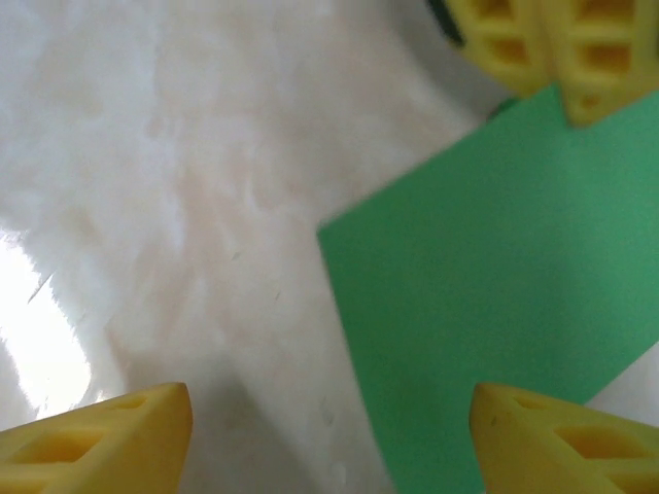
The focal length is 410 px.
Taking 20 centimetres as the threshold, is the spot at (19, 221) beyond it from the camera?
Answer:
No
Tell me the distance from the viewpoint to the spot at (188, 366). Use a full sentence.
Answer:
The spot at (188, 366) is at a depth of 10.7 centimetres.
How far from the camera would you say the spot at (141, 439) is? Use a full sentence.
Answer:
The distance between the lens and the spot at (141, 439) is 7.1 centimetres.
Range to the spot at (172, 168)? Use a full sentence.
Answer:
The spot at (172, 168) lies at roughly 11.6 centimetres from the camera.
Let me know whether the spot at (2, 106) is farther from the camera than 5 centimetres.
Answer:
Yes
